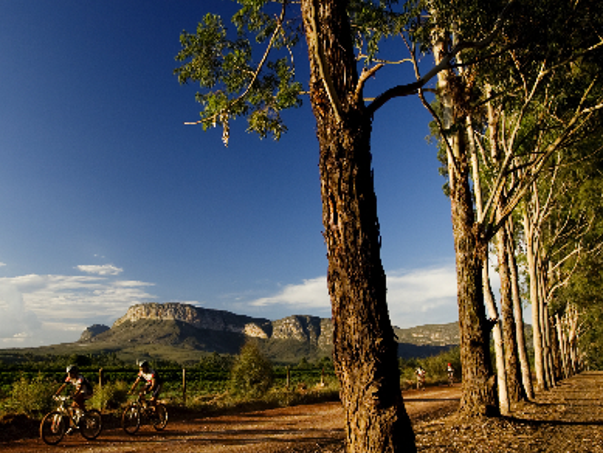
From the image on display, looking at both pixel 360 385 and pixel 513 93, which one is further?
pixel 513 93

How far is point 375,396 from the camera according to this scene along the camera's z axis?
5.82 meters

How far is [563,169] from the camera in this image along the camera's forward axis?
22522 millimetres

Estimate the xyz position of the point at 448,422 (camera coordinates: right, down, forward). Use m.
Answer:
(3.46, 4.72, 12.47)

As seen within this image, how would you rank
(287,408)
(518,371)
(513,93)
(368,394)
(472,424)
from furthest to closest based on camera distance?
(287,408)
(518,371)
(513,93)
(472,424)
(368,394)

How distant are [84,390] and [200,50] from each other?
876cm

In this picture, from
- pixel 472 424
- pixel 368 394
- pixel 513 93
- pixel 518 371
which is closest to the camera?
pixel 368 394

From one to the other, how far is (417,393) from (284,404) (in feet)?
31.8

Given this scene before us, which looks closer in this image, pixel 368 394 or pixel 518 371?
pixel 368 394

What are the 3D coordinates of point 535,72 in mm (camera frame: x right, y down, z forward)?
(5575, -3717, 13271)

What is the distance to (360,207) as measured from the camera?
6.09 meters

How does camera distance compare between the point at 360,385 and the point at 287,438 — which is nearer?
the point at 360,385

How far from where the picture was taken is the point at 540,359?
78.2 feet

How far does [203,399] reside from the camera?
24.0m

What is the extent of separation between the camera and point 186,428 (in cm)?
1494

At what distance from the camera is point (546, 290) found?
94.3 ft

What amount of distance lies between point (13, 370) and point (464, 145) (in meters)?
54.4

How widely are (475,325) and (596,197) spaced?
16.4m

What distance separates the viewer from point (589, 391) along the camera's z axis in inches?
973

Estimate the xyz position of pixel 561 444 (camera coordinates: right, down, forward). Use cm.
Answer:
(447, 381, 932)

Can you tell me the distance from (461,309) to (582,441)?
347cm

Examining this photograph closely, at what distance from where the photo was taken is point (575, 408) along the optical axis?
52.2 feet

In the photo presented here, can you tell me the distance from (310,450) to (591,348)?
81.4m
